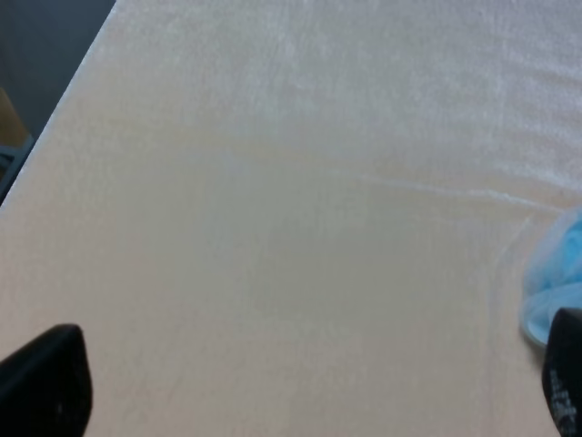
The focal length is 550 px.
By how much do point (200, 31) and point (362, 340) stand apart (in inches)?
10.75

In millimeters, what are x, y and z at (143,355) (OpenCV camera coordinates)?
(-75, 71, 284)

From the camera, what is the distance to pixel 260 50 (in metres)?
0.42

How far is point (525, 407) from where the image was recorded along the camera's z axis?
0.28m

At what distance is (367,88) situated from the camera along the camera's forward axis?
1.332ft

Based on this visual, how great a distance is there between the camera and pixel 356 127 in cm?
38.2

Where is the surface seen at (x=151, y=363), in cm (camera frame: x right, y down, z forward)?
(-7.0, 7.5, 28.1)

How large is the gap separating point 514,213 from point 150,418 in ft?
0.83

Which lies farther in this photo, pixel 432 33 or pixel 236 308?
pixel 432 33

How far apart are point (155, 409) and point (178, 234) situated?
0.328 ft

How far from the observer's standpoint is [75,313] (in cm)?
29.5

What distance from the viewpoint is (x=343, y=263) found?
320 millimetres

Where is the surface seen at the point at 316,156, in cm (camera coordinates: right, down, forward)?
(1.7, -3.9, 36.6)

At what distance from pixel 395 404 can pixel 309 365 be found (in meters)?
0.05

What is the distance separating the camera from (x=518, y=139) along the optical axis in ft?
1.29

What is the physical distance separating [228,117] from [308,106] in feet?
0.19

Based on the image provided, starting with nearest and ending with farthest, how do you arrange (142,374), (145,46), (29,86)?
(142,374) < (145,46) < (29,86)

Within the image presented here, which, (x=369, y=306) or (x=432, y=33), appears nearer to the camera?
(x=369, y=306)

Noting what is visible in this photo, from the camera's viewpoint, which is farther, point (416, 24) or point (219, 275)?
point (416, 24)

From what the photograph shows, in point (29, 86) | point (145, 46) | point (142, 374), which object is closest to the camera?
point (142, 374)

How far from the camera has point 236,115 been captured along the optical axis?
0.38m

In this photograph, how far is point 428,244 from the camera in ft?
1.08

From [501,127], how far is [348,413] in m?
0.24
